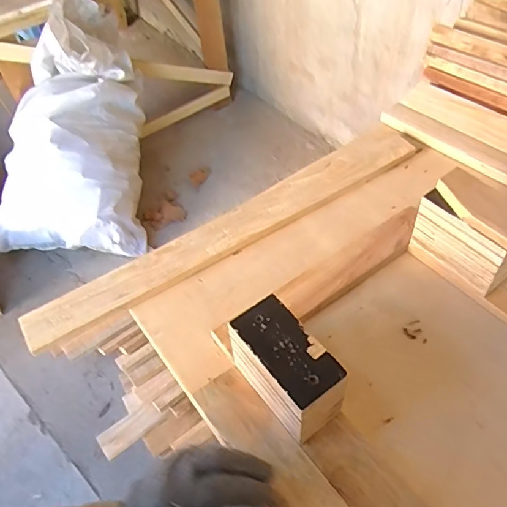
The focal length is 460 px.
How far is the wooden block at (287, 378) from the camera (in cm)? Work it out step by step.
Edges: (244, 311), (331, 418)
Real size ≈ 14.4 cm
Size in pixels = √((331 − 244)² + (418 − 311)²) = 138 px
Distance = focal length × real size / size in pixels = 460 × 14.4 / 138 = 48.0 cm
